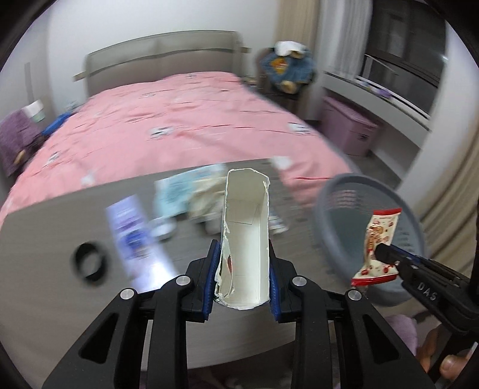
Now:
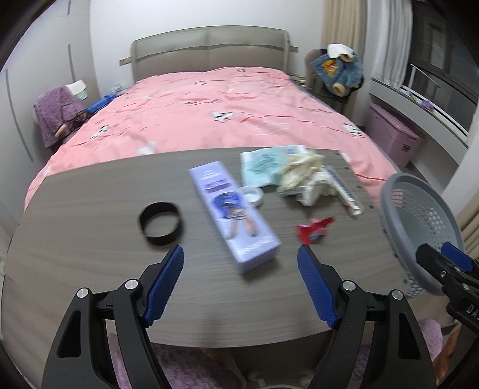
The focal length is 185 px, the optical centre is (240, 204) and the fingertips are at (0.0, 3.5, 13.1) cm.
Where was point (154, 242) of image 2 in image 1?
[87, 279]
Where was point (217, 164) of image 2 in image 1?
[133, 197]
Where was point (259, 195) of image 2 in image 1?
[170, 227]
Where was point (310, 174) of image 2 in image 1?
[218, 199]
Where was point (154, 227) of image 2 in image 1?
[87, 265]
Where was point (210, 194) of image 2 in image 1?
[121, 233]
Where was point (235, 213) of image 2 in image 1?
[140, 252]
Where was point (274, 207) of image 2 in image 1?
[186, 236]
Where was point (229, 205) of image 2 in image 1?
[135, 243]
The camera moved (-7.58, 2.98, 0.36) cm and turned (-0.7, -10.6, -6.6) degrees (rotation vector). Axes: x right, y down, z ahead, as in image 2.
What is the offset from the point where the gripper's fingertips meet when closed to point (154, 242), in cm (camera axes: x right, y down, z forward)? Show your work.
In image 1: (87, 279)
Lens distortion: too large to triangulate
Estimated depth ≈ 19.5 cm
Right of the camera ≈ -10.0 cm
Down from the camera ≈ 4.4 cm
Offset = (right, down, depth) - fingertips = (-10.0, 4.4, 19.5) - (0.0, 3.5, 13.1) = (-10.0, 0.9, 6.4) cm
Between the fingers? no
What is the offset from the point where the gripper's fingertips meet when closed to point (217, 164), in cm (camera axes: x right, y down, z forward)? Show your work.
In image 1: (133, 197)
Lens distortion: too large to triangulate
Estimated depth ≈ 24.9 cm
Right of the camera ≈ -3.1 cm
Down from the camera ≈ -5.6 cm
Offset = (right, down, depth) - fingertips = (-3.1, -5.6, 24.9) - (0.0, 3.5, 13.1) = (-3.1, -9.1, 11.8) cm
Between the fingers? no
